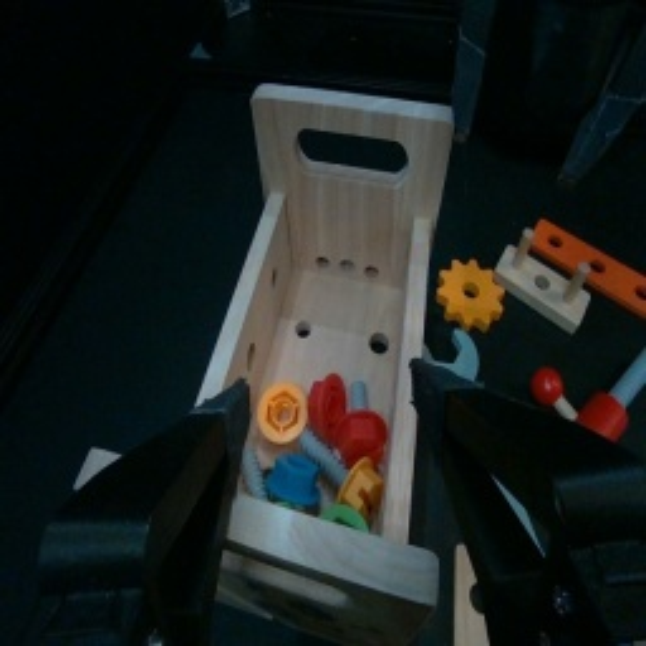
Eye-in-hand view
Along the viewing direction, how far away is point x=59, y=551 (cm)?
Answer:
6.9 cm
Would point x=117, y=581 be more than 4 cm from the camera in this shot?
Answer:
yes
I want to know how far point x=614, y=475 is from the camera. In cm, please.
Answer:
7.3 cm
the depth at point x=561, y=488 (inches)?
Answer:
2.8 in
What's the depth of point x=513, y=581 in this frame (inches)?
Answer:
3.9 in
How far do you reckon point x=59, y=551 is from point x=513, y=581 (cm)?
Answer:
10.1 cm
